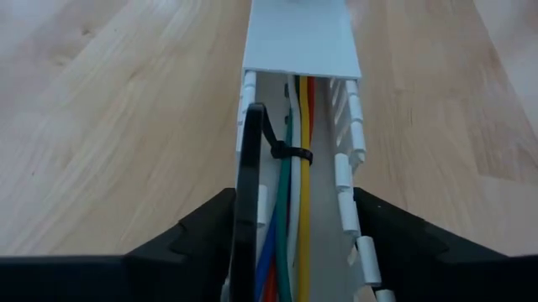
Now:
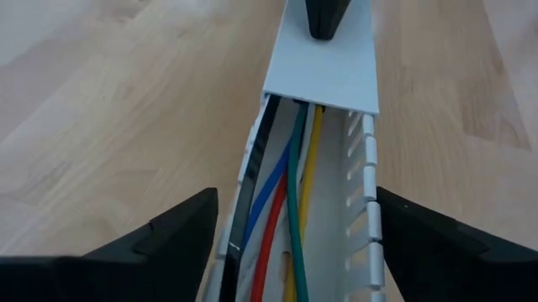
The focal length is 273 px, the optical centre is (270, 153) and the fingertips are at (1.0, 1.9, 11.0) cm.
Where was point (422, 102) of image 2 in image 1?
[425, 136]
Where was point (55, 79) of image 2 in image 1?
out of view
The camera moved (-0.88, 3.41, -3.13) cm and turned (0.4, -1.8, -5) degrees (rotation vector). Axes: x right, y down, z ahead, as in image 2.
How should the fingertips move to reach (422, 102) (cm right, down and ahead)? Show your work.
In image 1: (425, 136)
Lens distortion: small
With the camera's turn undone = (425, 136) rotated by (-0.4, 1.8, 5) degrees = (437, 152)
Shift in y = 152 - 102 = 50 px
Pixels from centre = 152 - 153 = -1 px
Depth = (focal length * move down - pixels from centre * move ahead) / shift = (273 * 3.41 - (-1) * (-3.13)) / 50 = (930.93 - 3.13) / 50 = 927.8 / 50 = 18.6 cm
Right of the camera = (x - centre x) * depth / focal length = (422 - 270) * 18.6 / 273 = 10.4 cm
Down from the camera = (y - centre y) * depth / focal length = (102 - 153) * 18.6 / 273 = -3.5 cm
Offset = (right, down, depth) - fingertips = (10.4, -3.5, 18.6) - (1.0, 1.9, 11.0) = (9.4, -5.4, 7.6) cm
Would closing now pinch that exact spot? no
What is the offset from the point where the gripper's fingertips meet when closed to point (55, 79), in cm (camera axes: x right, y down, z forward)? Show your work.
In image 1: out of view, so can't triangulate
Depth ~ 16.9 cm
Right of the camera ~ -13.5 cm
Down from the camera ~ -4.7 cm
Offset = (right, down, depth) - fingertips = (-13.5, -4.7, 16.9) - (1.0, 1.9, 11.0) = (-14.5, -6.6, 5.9) cm
Would closing now pinch that exact spot? no
